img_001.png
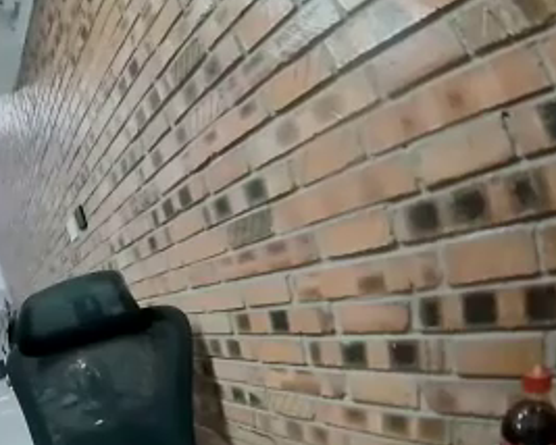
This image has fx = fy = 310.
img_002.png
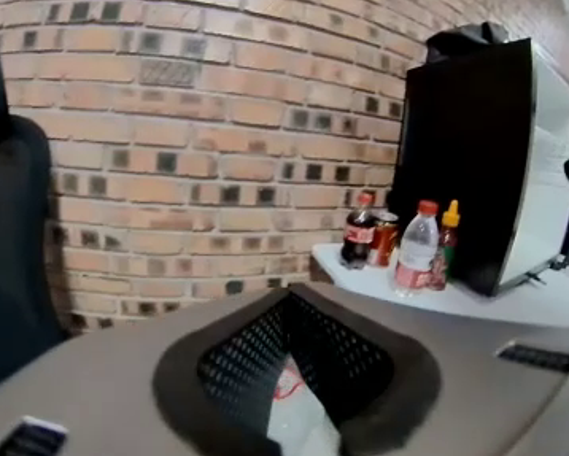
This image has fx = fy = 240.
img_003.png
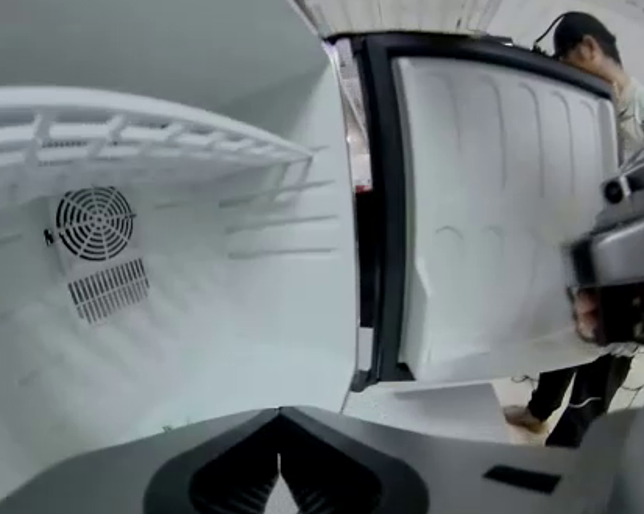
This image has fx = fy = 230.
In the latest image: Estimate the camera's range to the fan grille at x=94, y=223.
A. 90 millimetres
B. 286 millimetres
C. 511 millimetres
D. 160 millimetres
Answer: D
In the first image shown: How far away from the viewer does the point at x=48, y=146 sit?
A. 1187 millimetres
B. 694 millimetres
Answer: A
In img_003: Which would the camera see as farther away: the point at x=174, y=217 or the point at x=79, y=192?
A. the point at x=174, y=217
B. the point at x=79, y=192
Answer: A
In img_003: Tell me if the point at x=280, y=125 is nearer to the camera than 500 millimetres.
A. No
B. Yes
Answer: B
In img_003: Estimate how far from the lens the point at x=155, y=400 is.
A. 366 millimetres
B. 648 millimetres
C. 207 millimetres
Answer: C
